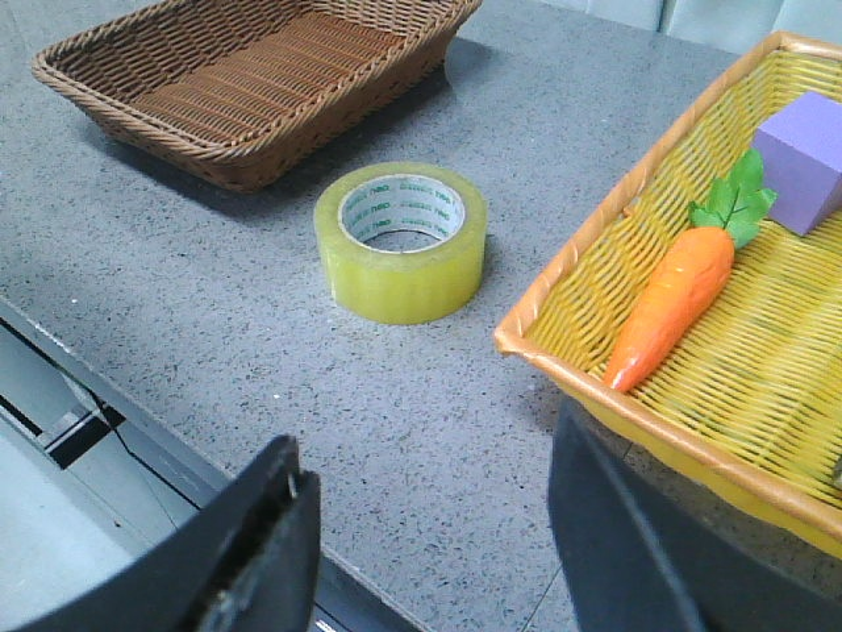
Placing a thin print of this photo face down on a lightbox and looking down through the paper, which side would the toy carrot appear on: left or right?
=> left
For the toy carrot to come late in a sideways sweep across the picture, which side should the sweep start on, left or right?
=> left
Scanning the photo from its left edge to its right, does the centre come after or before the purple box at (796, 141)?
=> before
